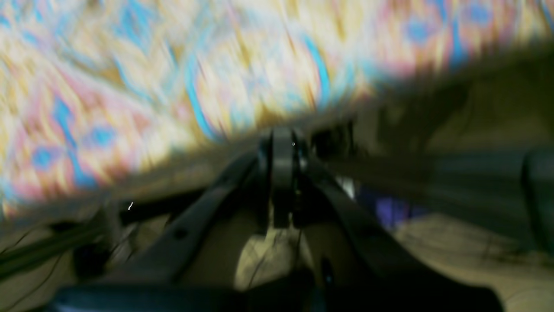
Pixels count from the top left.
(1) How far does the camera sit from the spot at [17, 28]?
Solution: Close to 157mm.
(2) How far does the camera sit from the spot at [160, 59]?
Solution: Close to 154mm.
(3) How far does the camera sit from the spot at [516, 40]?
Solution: Close to 151mm.
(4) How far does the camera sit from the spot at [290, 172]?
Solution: Close to 93mm.
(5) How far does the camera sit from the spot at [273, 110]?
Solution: Close to 152mm.
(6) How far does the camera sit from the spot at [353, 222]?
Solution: Close to 67mm.
